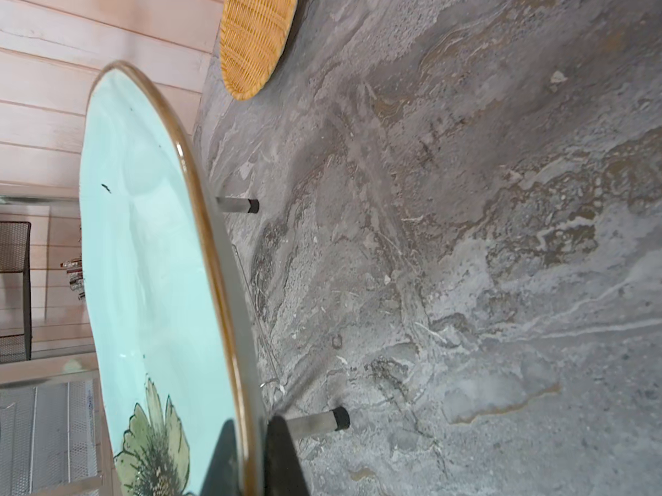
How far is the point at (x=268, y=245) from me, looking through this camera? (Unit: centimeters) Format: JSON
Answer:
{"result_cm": 41}
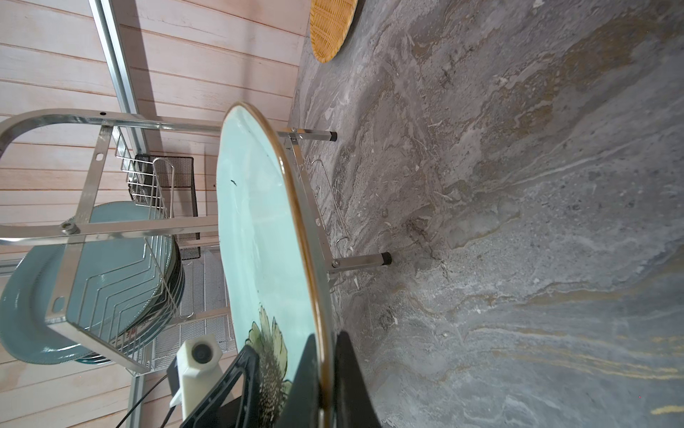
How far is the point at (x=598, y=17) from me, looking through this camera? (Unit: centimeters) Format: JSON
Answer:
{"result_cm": 14}
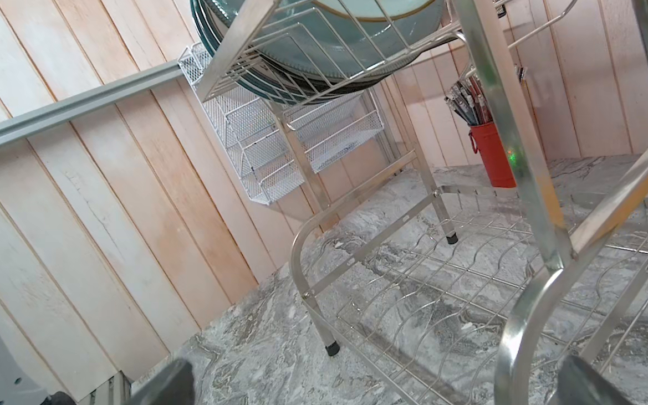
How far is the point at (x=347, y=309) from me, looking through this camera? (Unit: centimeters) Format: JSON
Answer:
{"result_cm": 55}
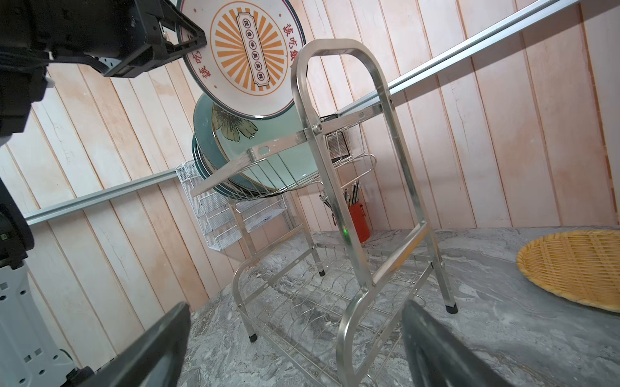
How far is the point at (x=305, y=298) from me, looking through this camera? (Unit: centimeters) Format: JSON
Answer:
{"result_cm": 53}
